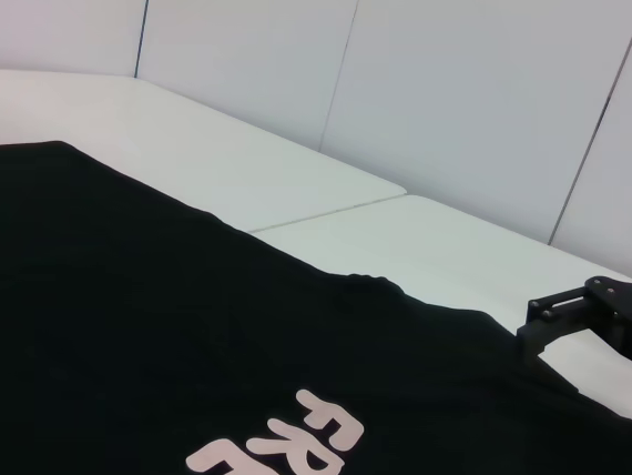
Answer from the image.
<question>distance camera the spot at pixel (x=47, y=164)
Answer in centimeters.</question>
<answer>64.1</answer>
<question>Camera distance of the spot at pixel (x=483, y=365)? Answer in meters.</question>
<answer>0.484</answer>
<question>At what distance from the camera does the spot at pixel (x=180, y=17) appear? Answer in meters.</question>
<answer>1.095</answer>
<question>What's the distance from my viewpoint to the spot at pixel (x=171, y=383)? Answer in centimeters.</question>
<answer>37.7</answer>
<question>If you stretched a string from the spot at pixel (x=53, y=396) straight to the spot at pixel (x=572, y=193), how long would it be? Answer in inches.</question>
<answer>27.7</answer>
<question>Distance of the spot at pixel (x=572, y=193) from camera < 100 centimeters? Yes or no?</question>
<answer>Yes</answer>
